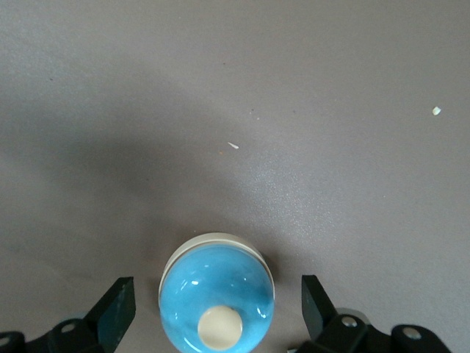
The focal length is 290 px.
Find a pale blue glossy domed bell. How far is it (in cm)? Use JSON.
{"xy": [217, 287], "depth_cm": 12.9}
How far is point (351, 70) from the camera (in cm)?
16.6
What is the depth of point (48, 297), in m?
0.153
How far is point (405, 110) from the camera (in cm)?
17.1
